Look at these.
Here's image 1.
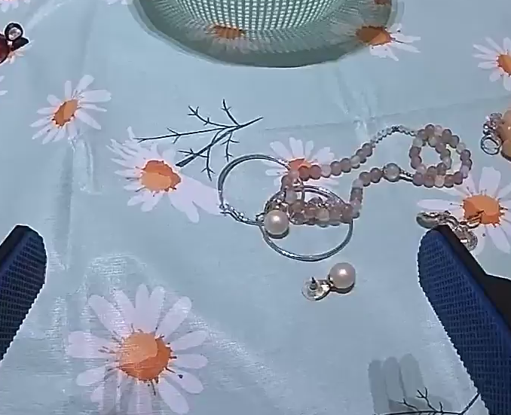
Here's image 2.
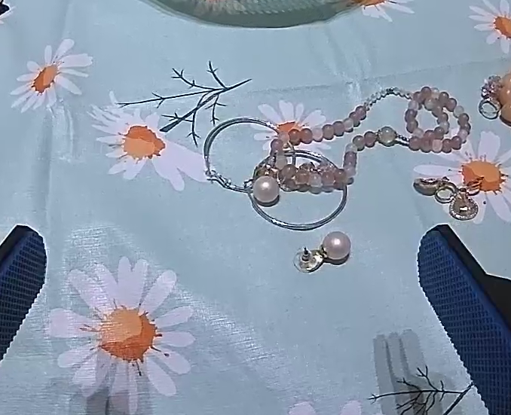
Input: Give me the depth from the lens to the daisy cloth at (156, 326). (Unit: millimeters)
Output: 178
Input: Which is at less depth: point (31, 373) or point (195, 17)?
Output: point (31, 373)
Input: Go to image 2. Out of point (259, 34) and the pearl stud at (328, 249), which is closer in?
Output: pearl stud at (328, 249)
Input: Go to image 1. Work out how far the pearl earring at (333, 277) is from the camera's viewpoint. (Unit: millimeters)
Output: 208
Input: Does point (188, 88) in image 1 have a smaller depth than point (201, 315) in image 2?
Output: No
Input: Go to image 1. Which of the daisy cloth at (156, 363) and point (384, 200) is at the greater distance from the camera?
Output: point (384, 200)
